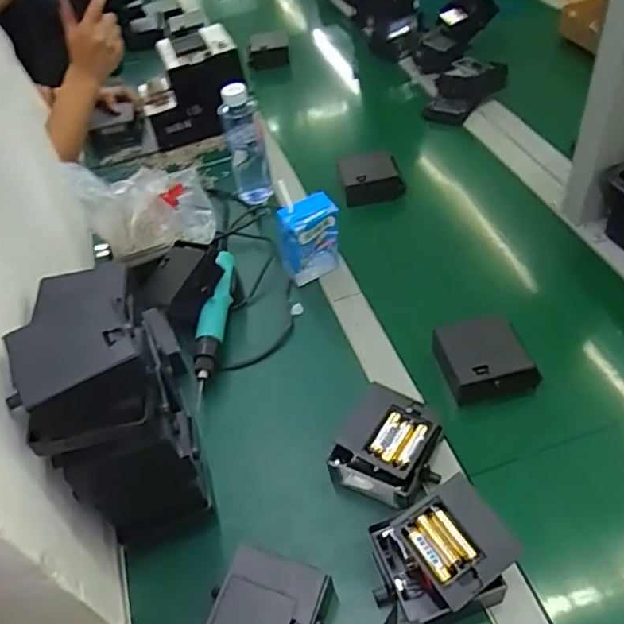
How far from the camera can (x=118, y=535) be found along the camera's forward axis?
56.3 centimetres

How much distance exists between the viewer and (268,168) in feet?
3.070

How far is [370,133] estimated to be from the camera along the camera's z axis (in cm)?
148.2

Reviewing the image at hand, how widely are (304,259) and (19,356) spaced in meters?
0.409

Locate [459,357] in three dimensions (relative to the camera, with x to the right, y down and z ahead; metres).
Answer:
(0.161, 0.049, 0.662)

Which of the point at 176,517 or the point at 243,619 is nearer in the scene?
the point at 243,619

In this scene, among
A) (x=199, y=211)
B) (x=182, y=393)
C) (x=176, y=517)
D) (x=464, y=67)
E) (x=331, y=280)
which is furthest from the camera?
(x=464, y=67)

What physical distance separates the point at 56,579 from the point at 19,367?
16.2 cm

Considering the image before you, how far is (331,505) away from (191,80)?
0.791m

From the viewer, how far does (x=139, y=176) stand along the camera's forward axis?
756 mm

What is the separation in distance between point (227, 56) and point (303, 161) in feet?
2.054

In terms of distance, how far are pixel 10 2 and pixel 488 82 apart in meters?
1.342

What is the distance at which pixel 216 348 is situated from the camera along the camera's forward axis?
711 millimetres

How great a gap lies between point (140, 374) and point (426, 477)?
295 millimetres

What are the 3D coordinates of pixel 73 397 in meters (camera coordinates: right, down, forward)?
(-0.172, 0.061, 0.431)

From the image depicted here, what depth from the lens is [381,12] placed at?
124.0 centimetres

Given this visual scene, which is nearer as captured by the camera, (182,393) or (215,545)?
(215,545)

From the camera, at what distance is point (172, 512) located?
558 millimetres

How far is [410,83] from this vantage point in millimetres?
1206

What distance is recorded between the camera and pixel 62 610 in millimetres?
477

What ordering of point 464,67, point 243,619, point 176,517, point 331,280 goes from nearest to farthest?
point 243,619 → point 176,517 → point 331,280 → point 464,67

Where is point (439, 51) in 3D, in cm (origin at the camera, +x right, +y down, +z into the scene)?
(24.9, -51.2, 117.3)

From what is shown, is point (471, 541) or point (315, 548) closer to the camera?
point (471, 541)
